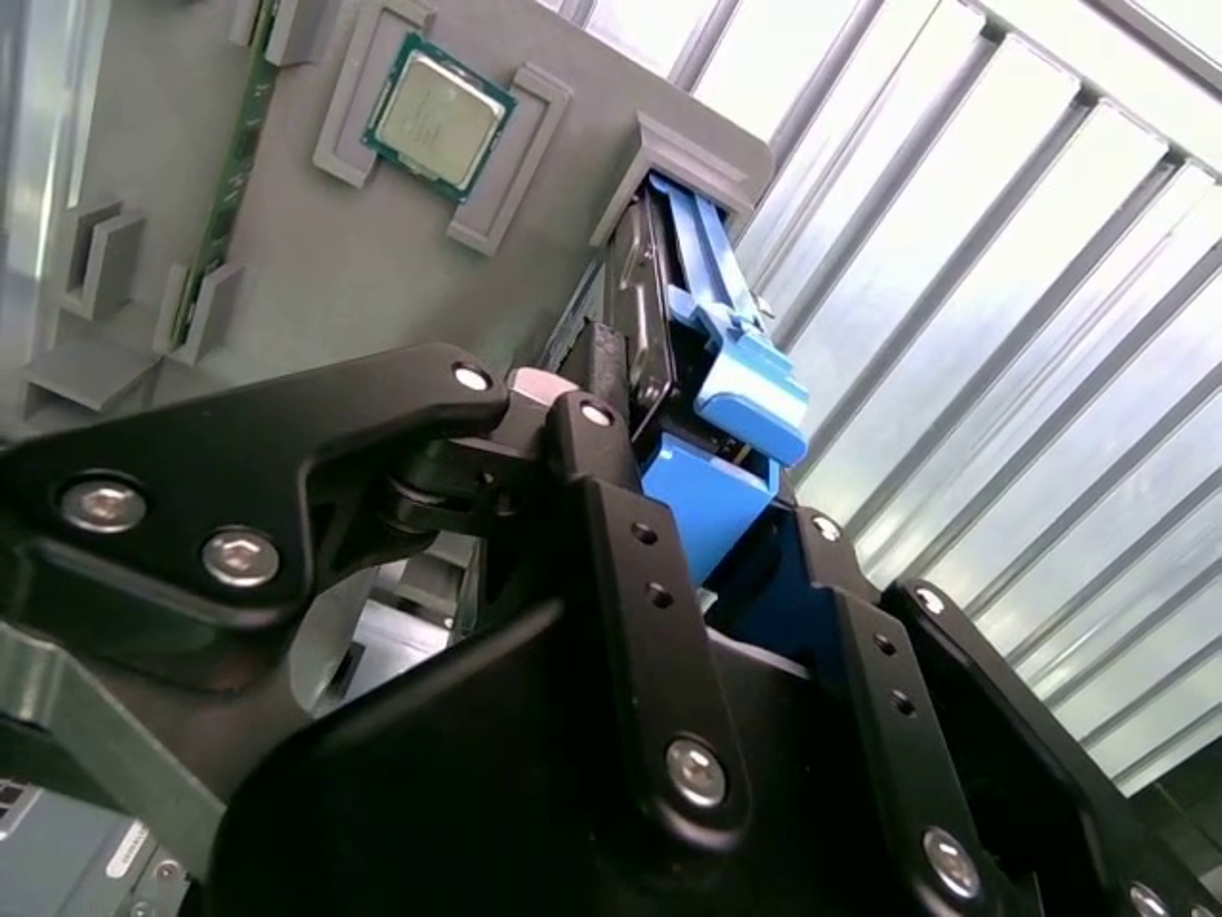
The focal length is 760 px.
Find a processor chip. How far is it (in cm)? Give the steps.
Position in the image: (440, 115)
Opposite edges: (385, 87), (492, 150)
Apparent size = sqrt((492 - 385)^2 + (150 - 87)^2) = 124 px
Physical size ≈ 3.7 cm
Distance from the camera = focal length * physical size / apparent size = 760 * 3.7 / 124 = 22.7 cm
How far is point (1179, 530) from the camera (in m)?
0.332
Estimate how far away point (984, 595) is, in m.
0.354
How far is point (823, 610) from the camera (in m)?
0.100
